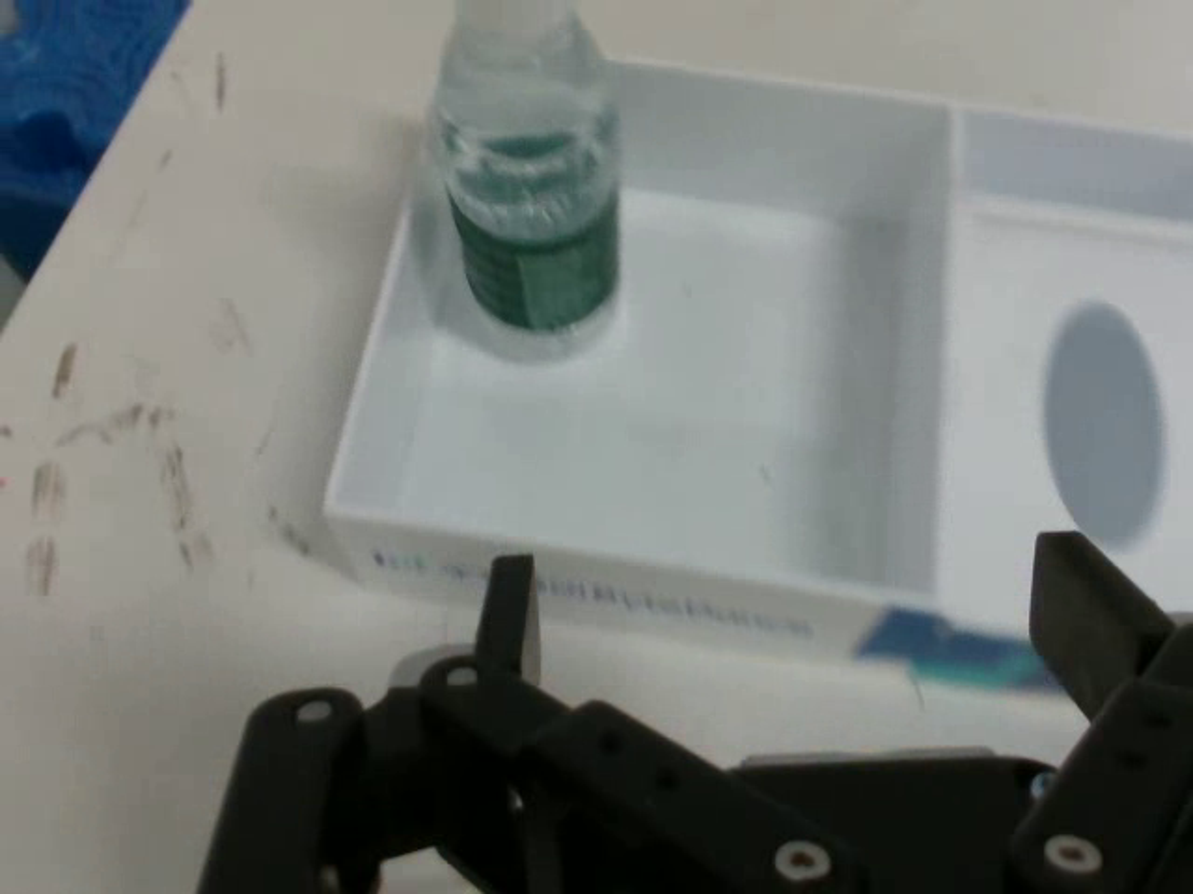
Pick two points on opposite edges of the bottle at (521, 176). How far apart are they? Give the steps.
Actual size ≈ 5.6 cm
Edge pixels: (444, 176), (617, 176)
Size in the image = 617 − 444 = 173 px
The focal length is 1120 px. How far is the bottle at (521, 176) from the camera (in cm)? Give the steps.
Depth = focal length × actual size / size in the image = 1120 × 5.6 / 173 = 36.3 cm
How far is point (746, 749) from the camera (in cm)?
40.1
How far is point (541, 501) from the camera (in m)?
0.44
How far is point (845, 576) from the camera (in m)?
0.42
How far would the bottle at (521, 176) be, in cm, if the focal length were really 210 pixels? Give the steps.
Depth = focal length × actual size / size in the image = 210 × 5.6 / 173 = 6.8 cm
